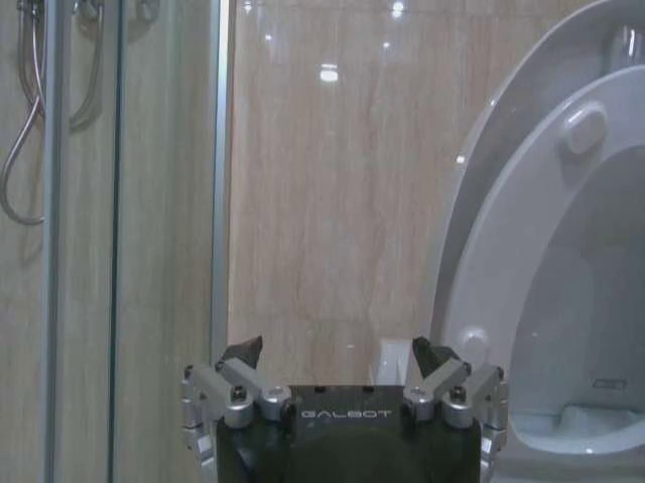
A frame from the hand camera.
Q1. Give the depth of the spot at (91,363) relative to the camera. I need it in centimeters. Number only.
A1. 43.4

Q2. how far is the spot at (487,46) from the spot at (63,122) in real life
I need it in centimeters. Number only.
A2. 87.8

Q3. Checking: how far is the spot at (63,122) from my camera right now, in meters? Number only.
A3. 0.378

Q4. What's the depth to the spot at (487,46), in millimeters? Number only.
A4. 813

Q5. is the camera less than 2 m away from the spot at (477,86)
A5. Yes.

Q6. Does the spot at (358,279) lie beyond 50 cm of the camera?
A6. Yes.

